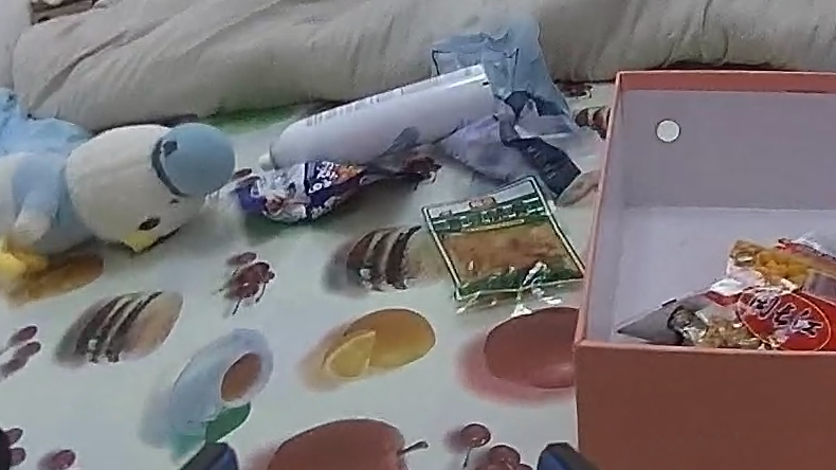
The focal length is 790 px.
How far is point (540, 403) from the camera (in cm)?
46.0
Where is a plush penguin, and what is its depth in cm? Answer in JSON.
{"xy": [137, 182], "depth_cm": 65.0}
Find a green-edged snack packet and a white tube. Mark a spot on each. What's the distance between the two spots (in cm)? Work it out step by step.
Green-edged snack packet: pixel (501, 245), depth ~ 60.6 cm
White tube: pixel (406, 115), depth ~ 72.3 cm
Gap across the image ~ 14.3 cm
Depth gap = 72.3 - 60.6 = 11.7 cm
Distance = sqrt(gap across the image**2 + depth gap**2) = sqrt(14.3**2 + 11.7**2) = 18.5 cm
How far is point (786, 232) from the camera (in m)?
0.56
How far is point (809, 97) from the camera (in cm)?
52.8
